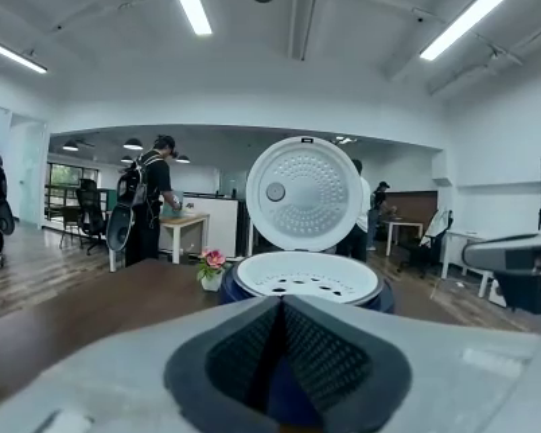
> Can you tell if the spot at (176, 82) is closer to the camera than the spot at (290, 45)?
nope
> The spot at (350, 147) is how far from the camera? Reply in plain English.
From the viewpoint of this photo, the spot at (350, 147) is 5.82 m away.
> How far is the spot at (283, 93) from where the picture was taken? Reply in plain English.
The spot at (283, 93) has a depth from the camera of 2.79 m.
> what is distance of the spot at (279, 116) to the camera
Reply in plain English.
The camera's distance to the spot at (279, 116) comes out to 2.84 m.
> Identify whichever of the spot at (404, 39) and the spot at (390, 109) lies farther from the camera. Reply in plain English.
Out of the spot at (404, 39) and the spot at (390, 109), the one further from the camera is the spot at (390, 109).
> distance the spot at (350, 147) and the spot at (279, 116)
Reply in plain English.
Measured in 3D, the distance from the spot at (350, 147) to the spot at (279, 116) is 3.86 m.
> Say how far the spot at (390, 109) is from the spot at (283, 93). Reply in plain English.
The distance of the spot at (390, 109) from the spot at (283, 93) is about 1.80 m.
